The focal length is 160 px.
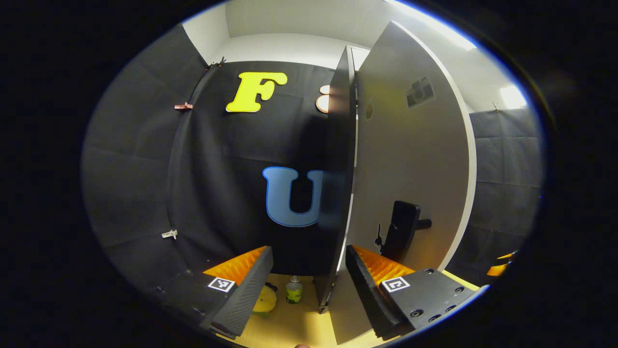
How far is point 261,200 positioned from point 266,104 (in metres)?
0.53

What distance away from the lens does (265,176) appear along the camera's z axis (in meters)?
0.67

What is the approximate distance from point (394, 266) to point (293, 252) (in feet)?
2.35

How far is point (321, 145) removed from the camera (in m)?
0.74

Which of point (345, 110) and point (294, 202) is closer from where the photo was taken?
point (345, 110)

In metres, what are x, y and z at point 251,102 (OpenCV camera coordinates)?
(-0.283, -0.415, 0.657)

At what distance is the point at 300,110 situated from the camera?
0.72m

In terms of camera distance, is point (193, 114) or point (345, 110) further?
point (193, 114)

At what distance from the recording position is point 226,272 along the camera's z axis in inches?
3.20

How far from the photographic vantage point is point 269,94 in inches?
26.78

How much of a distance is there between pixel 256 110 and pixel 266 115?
0.06 meters

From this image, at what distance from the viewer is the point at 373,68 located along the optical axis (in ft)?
0.78

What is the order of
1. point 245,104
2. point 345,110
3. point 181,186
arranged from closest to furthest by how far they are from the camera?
1. point 345,110
2. point 181,186
3. point 245,104

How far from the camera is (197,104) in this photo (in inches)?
22.09

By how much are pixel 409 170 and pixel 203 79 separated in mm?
1035

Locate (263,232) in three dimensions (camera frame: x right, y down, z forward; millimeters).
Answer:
(-210, 299, 656)

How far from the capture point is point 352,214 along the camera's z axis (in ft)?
1.09

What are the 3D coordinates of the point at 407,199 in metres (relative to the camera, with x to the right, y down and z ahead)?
(0.124, 0.034, 0.163)

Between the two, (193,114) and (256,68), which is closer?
(193,114)

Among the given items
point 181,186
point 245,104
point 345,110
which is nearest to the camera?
point 345,110

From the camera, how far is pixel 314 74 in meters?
0.74

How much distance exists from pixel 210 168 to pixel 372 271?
28.08 inches

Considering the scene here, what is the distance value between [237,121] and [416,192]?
741 millimetres
